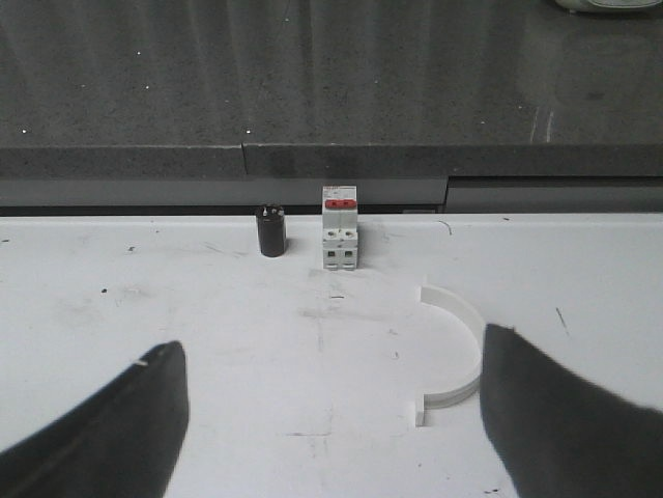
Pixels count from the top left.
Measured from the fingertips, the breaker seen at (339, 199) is 15.5 in away.
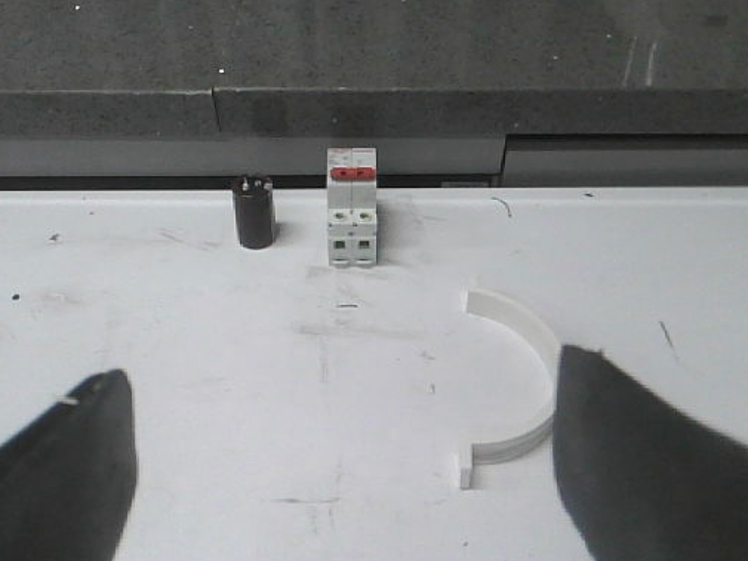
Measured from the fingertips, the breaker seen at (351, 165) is 15.8 in away.
